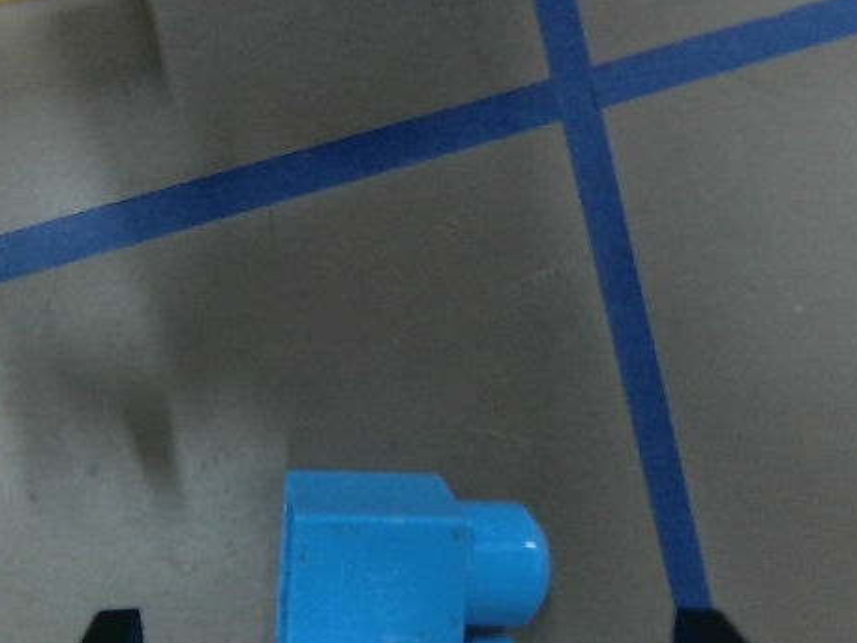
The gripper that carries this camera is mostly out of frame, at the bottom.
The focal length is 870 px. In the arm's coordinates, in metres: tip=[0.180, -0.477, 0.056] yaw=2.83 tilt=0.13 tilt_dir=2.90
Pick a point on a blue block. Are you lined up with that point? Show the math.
Blue block: at (392, 567)
Going straight down, the gripper lands at: (395, 582)
Gap right in the image ≈ 0.000 m
Gap up in the image ≈ 0.003 m
Image right, in the arm's axes = (cos(yaw), sin(yaw)) = (cos(2.83), sin(2.83)) = (-0.952, 0.307)
Image up, in the arm's axes = (-sin(yaw), cos(yaw)) = (-0.307, -0.952)
Move = gap right × image right + gap up × image up = 0.000 × (-0.952, 0.307) + 0.003 × (-0.307, -0.952) = (-0.001, -0.003) m
Target = tip + move = (0.180, -0.477) + (-0.001, -0.003) = (0.179, -0.480) m
Distance to move = √((-0.001)² + (-0.003)²) = 0.003 m
Lined up (within 0.02 m)? 0.003 < 0.02, so yes
